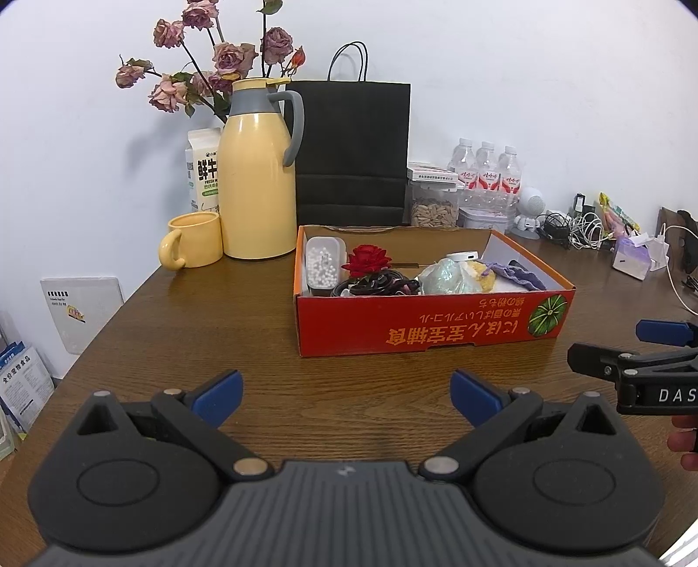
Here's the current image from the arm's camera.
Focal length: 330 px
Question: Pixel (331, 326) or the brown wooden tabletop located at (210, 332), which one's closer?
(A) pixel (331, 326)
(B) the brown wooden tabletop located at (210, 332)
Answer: (A)

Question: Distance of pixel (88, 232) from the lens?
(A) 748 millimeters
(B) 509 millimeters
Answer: (A)

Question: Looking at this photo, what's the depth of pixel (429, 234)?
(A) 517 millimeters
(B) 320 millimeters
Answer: (A)

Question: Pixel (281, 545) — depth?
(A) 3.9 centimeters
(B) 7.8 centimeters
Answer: (A)

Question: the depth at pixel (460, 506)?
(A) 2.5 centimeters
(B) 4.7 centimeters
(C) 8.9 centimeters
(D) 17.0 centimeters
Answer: (B)

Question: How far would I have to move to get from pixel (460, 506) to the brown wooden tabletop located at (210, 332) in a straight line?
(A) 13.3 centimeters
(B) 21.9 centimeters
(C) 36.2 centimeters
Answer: (C)

